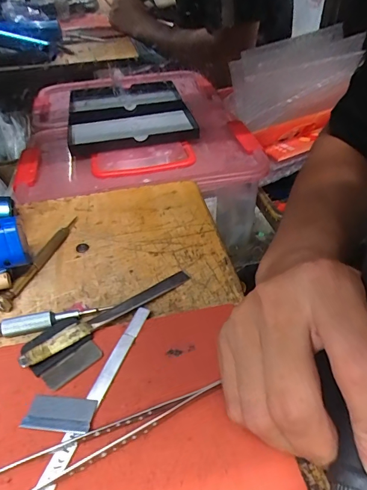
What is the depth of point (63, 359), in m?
0.22
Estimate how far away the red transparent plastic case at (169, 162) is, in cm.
56.2
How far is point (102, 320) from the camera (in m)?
0.24
